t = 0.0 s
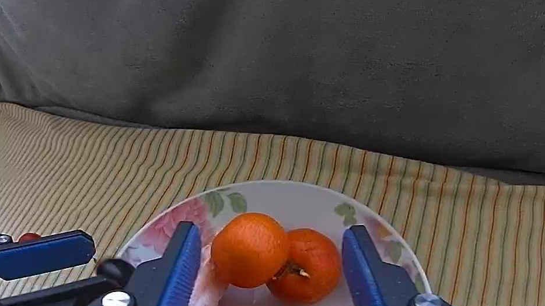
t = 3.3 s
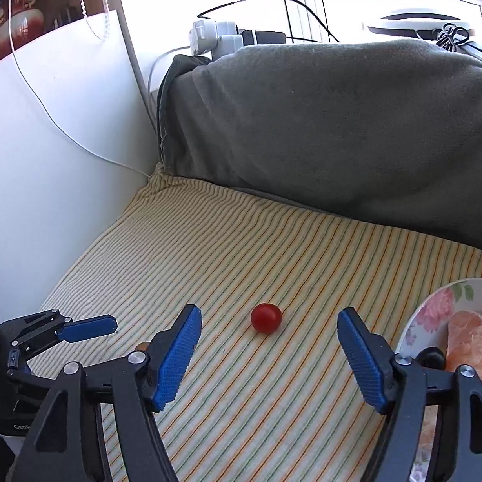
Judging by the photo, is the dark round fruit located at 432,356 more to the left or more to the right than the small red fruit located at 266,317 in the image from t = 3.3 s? right
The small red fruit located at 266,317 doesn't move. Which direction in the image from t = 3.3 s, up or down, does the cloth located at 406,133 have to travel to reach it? down
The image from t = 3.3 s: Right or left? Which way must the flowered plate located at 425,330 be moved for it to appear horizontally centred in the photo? left
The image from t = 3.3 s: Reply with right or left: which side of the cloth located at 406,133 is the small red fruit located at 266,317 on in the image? left
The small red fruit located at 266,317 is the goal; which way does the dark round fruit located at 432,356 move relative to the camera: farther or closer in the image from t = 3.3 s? farther
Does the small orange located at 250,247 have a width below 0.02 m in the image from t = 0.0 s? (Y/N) N.
